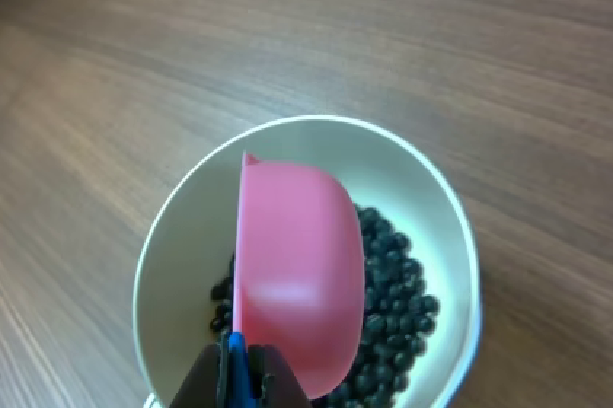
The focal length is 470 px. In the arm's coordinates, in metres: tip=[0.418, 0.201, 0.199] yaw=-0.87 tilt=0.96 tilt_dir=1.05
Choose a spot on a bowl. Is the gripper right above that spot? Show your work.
Bowl: at (390, 179)
Spot straight below the gripper: (393, 399)
Offset right in the image ≈ 0.017 m
Offset up in the image ≈ 0.104 m
Image right, in the arm's axes = (cos(yaw), sin(yaw)) = (cos(-0.87), sin(-0.87)) = (0.645, -0.764)
Image up, in the arm's axes = (-sin(yaw), cos(yaw)) = (0.764, 0.645)
Move = offset right × image right + offset up × image up = 0.017 × (0.645, -0.764) + 0.104 × (0.764, 0.645) = (0.090, 0.054) m
New position = tip + move = (0.418, 0.201) + (0.090, 0.054) = (0.508, 0.255) m
Distance to move = √(0.090² + 0.054²) = 0.105 m
Lined up (within 0.02 m)? 0.105 ≥ 0.02, so no
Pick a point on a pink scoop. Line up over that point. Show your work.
Pink scoop: at (297, 251)
Spot straight below the gripper: (393, 399)
Offset right in the image ≈ 0.005 m (measured in the arm's xy plane; from this camera angle, the point appears left of the landing spot)
Offset up in the image ≈ 0.031 m
Image right, in the arm's axes = (cos(yaw), sin(yaw)) = (cos(-0.87), sin(-0.87)) = (0.645, -0.764)
Image up, in the arm's axes = (-sin(yaw), cos(yaw)) = (0.764, 0.645)
Move = offset right × image right + offset up × image up = 0.005 × (0.645, -0.764) + 0.031 × (0.764, 0.645) = (0.027, 0.016) m
New position = tip + move = (0.418, 0.201) + (0.027, 0.016) = (0.445, 0.217) m
Distance to move = √(0.027² + 0.016²) = 0.031 m
Lined up already (within 0.02 m)? 0.031 ≥ 0.02, so no
